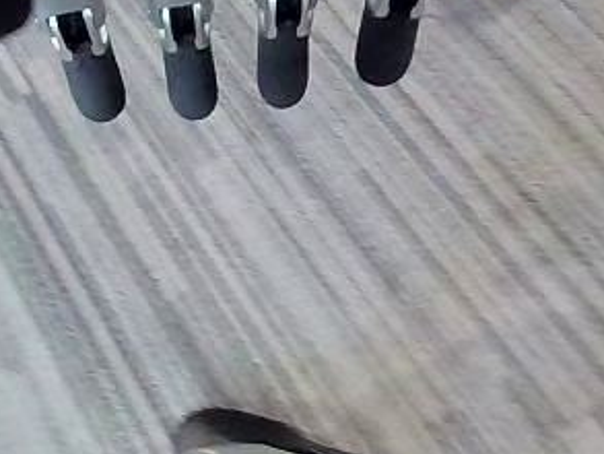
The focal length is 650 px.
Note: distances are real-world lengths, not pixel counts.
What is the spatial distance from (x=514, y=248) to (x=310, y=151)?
183 millimetres

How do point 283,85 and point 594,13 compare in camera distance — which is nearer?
point 283,85

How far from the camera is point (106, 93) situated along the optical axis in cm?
17.5

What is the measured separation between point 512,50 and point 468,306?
226mm

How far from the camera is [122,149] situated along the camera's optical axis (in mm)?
585

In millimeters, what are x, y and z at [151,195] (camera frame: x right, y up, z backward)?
(-136, 29, -578)

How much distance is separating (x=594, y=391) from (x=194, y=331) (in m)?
0.314

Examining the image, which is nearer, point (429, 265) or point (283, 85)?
point (283, 85)

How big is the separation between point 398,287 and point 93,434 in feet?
0.951

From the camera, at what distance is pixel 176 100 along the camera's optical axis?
7.37 inches

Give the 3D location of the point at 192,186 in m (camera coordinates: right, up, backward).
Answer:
(-0.098, 0.036, -0.579)

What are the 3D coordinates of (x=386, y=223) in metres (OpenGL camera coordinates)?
(0.069, 0.003, -0.574)

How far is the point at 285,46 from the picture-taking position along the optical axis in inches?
7.03

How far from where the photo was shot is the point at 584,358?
55.8cm

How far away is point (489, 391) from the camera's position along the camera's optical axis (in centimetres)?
55.4

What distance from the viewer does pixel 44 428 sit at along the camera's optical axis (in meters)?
0.552

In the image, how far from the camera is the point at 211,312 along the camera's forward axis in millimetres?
563

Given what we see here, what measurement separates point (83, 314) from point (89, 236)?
0.071 meters

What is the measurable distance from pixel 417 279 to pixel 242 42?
26.4 cm

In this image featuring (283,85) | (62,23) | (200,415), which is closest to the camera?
(62,23)

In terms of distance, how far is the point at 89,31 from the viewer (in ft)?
0.508

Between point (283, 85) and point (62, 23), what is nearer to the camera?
point (62, 23)

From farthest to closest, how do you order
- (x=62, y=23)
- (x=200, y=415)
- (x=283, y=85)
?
(x=200, y=415) > (x=283, y=85) > (x=62, y=23)
